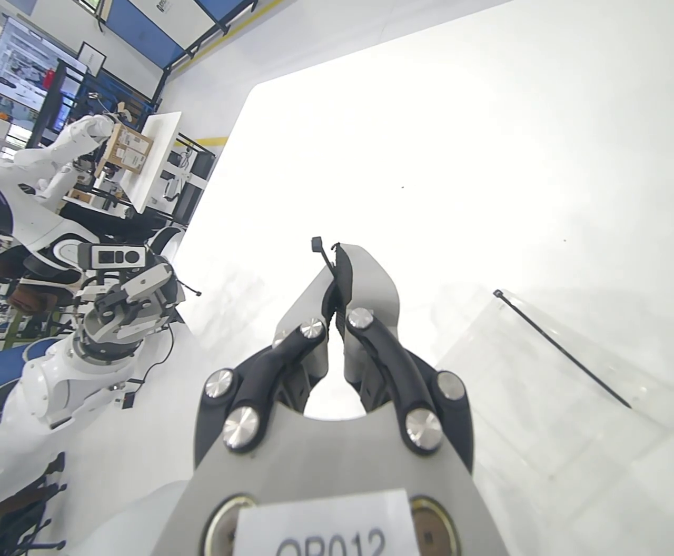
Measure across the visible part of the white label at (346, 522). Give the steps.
Real span ~ 3.2 cm
Edges: (238, 522), (412, 522)
Apparent span = 412 - 238 = 174 px
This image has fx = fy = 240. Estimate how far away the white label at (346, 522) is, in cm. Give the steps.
Depth = focal length * real span / apparent span = 240 * 3.2 / 174 = 4.4 cm
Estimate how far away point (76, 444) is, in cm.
284.3
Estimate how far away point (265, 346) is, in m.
0.343
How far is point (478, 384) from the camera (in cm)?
19.3
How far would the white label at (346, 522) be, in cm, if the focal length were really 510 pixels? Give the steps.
Depth = focal length * real span / apparent span = 510 * 3.2 / 174 = 9.4 cm
